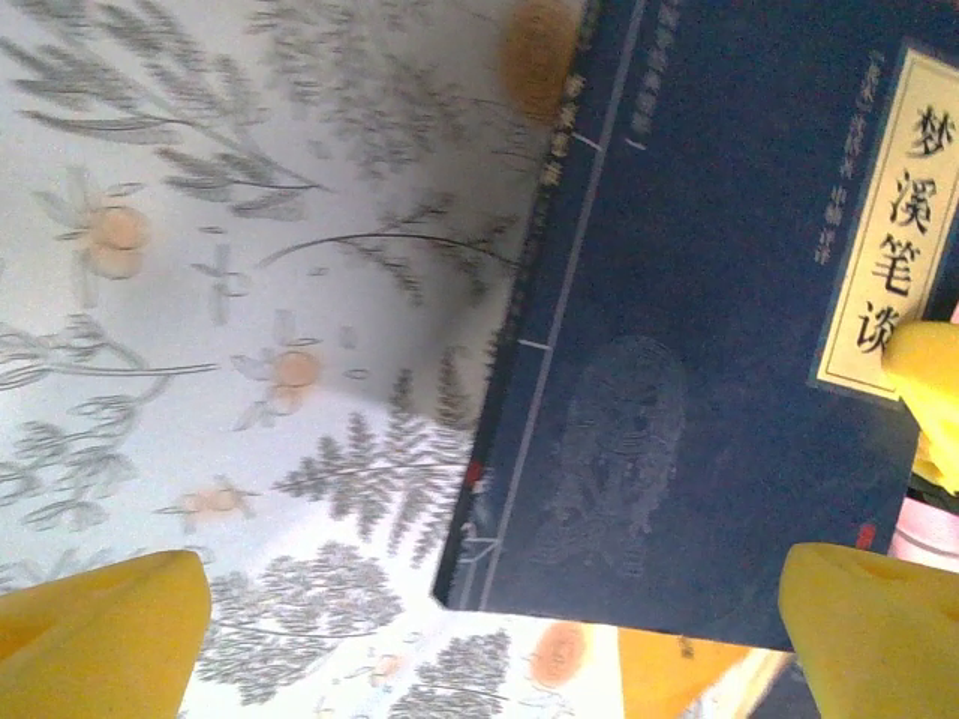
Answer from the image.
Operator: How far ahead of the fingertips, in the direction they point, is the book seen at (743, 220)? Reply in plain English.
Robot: Estimated 7.9 centimetres.
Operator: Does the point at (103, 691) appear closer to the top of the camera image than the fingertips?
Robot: No.
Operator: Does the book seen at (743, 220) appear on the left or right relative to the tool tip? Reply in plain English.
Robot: Right!
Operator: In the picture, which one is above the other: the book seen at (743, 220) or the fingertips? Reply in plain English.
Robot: The book seen at (743, 220) appears above the fingertips in the picture.
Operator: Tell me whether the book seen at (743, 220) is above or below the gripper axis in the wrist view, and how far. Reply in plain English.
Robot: 3.9 centimetres up relative to the gripper axis.
